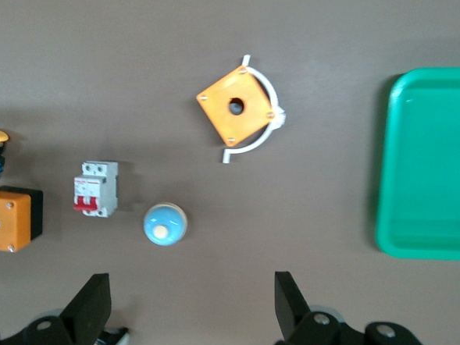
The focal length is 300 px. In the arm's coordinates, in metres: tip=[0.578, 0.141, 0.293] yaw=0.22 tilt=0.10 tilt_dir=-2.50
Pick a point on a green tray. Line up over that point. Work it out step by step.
Green tray: pixel (418, 205)
Going straight down, the gripper lands at: (220, 178)
Offset right in the picture ≈ 0.292 m
Offset up in the picture ≈ -0.040 m
Picture right, in the arm's axes = (cos(yaw), sin(yaw)) = (cos(0.22), sin(0.22)) = (0.976, 0.218)
Picture up, in the arm's axes = (-sin(yaw), cos(yaw)) = (-0.218, 0.976)
Move = offset right × picture right + offset up × picture up = 0.292 × (0.976, 0.218) + (-0.040) × (-0.218, 0.976) = (0.294, 0.025) m
Goal = tip + move = (0.578, 0.141) + (0.294, 0.025) = (0.872, 0.166) m
Distance to move = √(0.294² + 0.025²) = 0.295 m
Lined up already (within 0.02 m)? 0.295 ≥ 0.02, so no
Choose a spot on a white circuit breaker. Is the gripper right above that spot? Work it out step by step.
White circuit breaker: pixel (96, 200)
Going straight down, the gripper lands at: (220, 178)
Offset right in the picture ≈ -0.165 m
Offset up in the picture ≈ -0.017 m
Picture right, in the arm's axes = (cos(yaw), sin(yaw)) = (cos(0.22), sin(0.22)) = (0.976, 0.218)
Picture up, in the arm's axes = (-sin(yaw), cos(yaw)) = (-0.218, 0.976)
Move = offset right × picture right + offset up × picture up = -0.165 × (0.976, 0.218) + (-0.017) × (-0.218, 0.976) = (-0.157, -0.053) m
Goal = tip + move = (0.578, 0.141) + (-0.157, -0.053) = (0.421, 0.088) m
Distance to move = √((-0.157)² + (-0.053)²) = 0.166 m
Lined up (within 0.02 m)? 0.166 ≥ 0.02, so no
